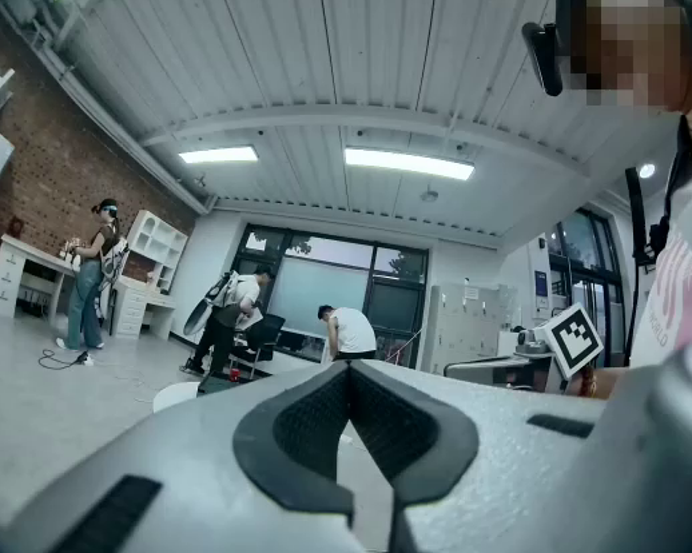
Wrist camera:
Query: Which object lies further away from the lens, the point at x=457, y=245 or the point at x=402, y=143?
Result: The more distant is the point at x=457, y=245.
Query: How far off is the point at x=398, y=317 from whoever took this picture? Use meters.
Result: Around 3.39 m.
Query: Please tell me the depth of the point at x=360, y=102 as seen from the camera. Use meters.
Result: Looks like 1.48 m.
